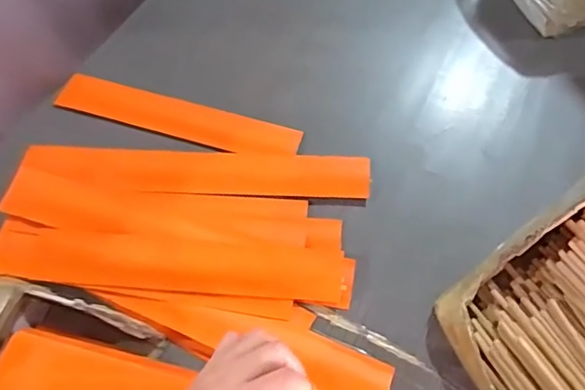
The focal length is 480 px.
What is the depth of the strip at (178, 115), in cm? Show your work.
Edge pixels: (62, 88), (297, 150)
True span: about 25.8 cm
Span in pixels = sqrt((297 - 62)^2 + (150 - 88)^2) = 243 px
Distance from the camera = focal length * true span / span in pixels = 480 * 25.8 / 243 = 51.0 cm
